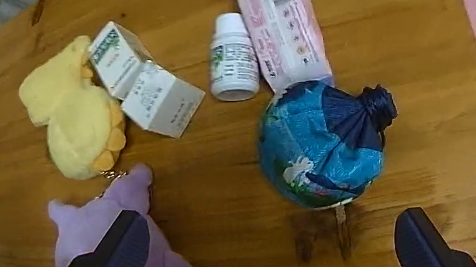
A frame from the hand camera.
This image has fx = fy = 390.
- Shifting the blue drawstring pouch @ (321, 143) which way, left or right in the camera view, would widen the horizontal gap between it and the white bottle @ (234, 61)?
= right
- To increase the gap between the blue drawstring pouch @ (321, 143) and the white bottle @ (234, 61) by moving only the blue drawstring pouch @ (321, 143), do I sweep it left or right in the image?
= right
